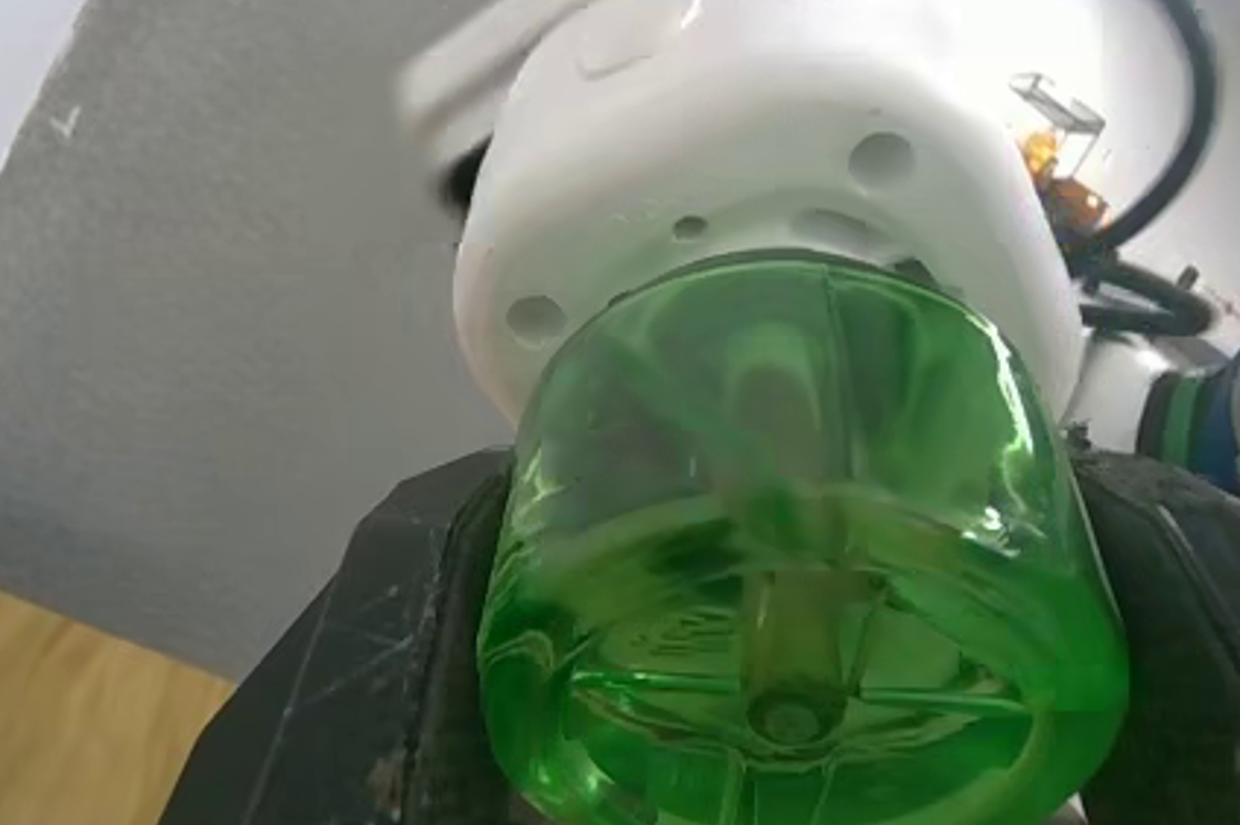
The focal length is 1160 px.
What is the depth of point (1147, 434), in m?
0.303
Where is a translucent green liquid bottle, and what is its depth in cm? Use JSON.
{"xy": [802, 645], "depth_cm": 7.3}
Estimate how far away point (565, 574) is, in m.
0.071
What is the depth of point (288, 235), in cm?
60.2
